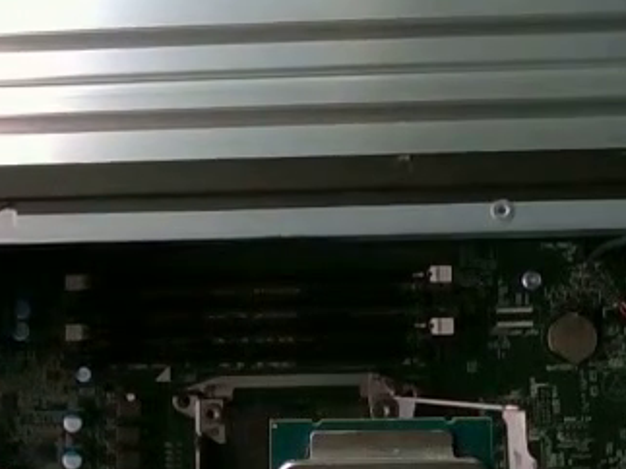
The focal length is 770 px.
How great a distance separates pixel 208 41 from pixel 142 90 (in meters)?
0.038

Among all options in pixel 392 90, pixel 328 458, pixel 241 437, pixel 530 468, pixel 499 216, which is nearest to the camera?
pixel 328 458

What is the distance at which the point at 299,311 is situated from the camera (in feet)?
1.056

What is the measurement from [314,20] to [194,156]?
0.085m

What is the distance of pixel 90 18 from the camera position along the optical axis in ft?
1.192

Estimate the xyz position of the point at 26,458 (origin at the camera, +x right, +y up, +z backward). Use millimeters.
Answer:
(-120, -93, -324)

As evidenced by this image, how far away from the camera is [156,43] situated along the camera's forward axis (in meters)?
0.360

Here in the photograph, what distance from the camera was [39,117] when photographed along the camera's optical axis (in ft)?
1.185

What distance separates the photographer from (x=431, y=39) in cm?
35.2

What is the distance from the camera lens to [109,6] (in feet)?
1.191

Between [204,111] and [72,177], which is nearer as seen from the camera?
[72,177]

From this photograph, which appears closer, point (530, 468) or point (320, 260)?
point (530, 468)

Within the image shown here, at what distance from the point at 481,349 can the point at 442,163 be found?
0.162 m

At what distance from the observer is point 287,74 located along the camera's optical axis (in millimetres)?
355

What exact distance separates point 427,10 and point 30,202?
0.761ft

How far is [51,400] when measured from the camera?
12.82 inches

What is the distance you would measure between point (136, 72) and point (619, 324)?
9.53 inches

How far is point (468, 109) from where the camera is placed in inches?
13.75

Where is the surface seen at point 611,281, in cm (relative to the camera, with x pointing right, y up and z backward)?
(12.4, -2.0, -31.7)

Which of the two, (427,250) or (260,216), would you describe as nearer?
(260,216)

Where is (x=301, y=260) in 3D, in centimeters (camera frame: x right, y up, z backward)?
(-0.5, -1.1, -32.5)

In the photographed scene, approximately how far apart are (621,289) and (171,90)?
0.715 feet

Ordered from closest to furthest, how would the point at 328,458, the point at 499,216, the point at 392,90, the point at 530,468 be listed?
1. the point at 328,458
2. the point at 499,216
3. the point at 530,468
4. the point at 392,90
